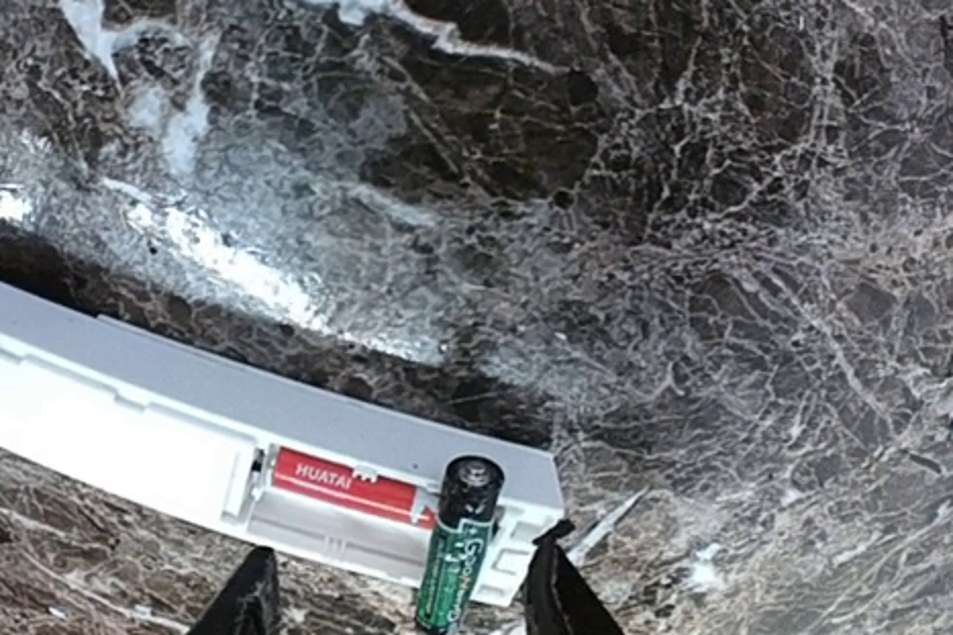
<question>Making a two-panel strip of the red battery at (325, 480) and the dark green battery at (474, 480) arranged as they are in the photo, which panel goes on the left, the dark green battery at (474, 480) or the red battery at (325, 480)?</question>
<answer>the red battery</answer>
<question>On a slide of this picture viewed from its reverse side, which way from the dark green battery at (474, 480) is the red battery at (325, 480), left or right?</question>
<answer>right</answer>
